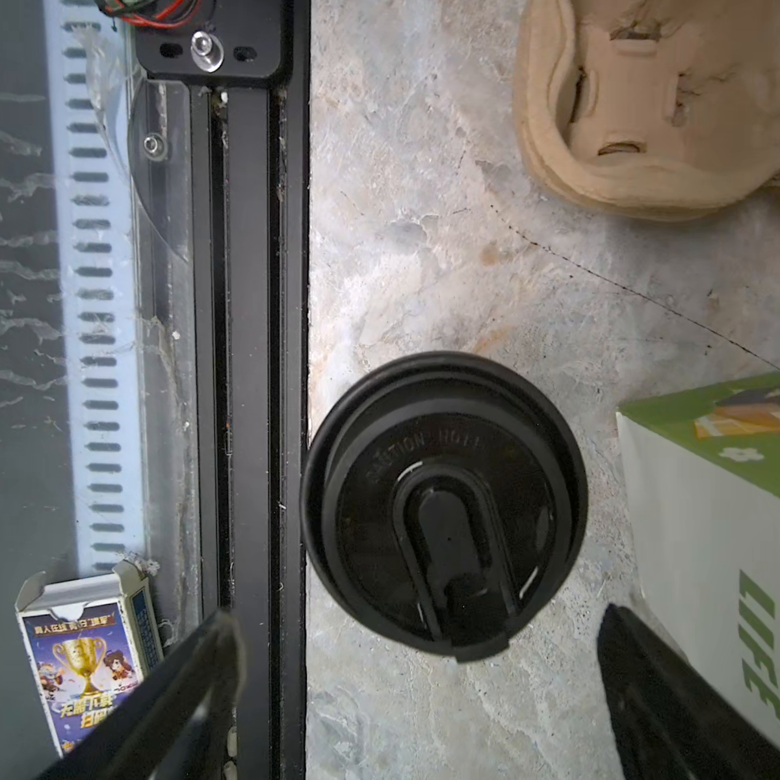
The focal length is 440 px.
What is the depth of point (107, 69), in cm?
21.7
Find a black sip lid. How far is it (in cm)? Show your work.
Pixel: (444, 475)
Opposite edges: (354, 616), (532, 386)
Apparent size = √((532 − 354)² + (616 − 386)²) = 291 px
Actual size ≈ 8.1 cm
Distance = focal length × actual size ÷ apparent size = 440 × 8.1 ÷ 291 = 12.2 cm
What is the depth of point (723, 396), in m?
0.224
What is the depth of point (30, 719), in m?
0.263
